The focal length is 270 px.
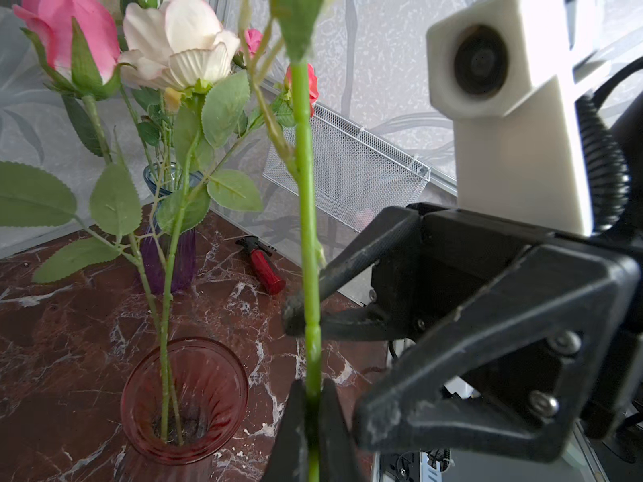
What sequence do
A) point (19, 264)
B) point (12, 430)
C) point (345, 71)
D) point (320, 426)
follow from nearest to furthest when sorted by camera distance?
point (320, 426) < point (12, 430) < point (19, 264) < point (345, 71)

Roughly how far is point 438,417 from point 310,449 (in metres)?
0.038

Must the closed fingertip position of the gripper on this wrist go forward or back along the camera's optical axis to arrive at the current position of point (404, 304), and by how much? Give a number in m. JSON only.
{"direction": "forward", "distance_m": 0.049}

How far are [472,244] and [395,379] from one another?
0.228 feet

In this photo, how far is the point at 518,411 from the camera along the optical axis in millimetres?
94

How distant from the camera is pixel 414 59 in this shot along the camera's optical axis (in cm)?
57.5

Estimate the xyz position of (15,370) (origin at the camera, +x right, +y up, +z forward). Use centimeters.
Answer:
(-41.0, -16.1, 35.1)

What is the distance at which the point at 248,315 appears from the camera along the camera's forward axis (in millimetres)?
574

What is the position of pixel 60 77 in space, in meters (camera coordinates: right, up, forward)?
(-0.171, 0.100, 0.172)

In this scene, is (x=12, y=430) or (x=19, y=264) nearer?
(x=12, y=430)

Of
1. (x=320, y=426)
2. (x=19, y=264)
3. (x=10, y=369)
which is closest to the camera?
(x=320, y=426)

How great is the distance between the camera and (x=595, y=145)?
10.4cm

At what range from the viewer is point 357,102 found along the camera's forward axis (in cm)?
63.9

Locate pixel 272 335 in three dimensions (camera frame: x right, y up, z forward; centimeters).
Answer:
(-10.4, -18.4, 56.3)

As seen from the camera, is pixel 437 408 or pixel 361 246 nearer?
pixel 437 408

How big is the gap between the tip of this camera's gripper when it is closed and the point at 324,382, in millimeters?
9

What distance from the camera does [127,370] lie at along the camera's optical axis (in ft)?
1.332

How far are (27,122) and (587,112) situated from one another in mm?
678

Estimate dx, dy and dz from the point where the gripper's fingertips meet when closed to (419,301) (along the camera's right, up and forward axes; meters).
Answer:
(0.055, 0.020, 0.052)

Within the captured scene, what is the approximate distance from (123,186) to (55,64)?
0.261ft

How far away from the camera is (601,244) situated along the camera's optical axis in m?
0.094

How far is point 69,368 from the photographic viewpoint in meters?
0.377

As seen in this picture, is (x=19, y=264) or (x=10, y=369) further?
(x=19, y=264)

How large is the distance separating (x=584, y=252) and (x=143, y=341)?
1.798 feet

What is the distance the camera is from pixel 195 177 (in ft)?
0.749

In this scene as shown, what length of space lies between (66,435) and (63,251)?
0.961ft

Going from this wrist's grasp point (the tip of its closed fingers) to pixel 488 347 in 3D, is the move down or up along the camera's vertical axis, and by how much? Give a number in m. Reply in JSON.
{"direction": "up", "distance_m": 0.024}
